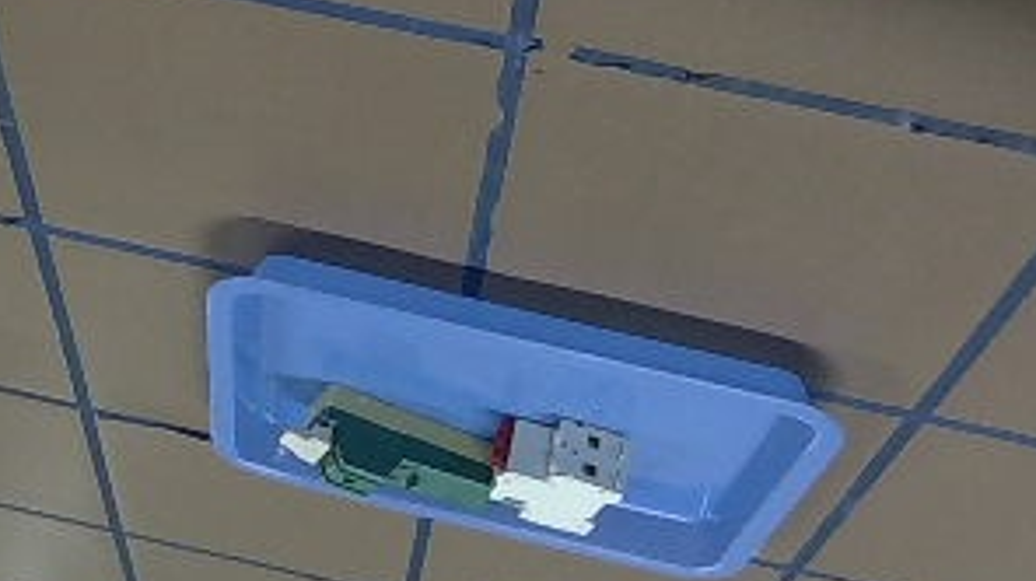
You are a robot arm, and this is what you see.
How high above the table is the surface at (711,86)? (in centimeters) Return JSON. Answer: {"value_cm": 0.0}
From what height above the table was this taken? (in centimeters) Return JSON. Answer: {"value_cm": 41.1}
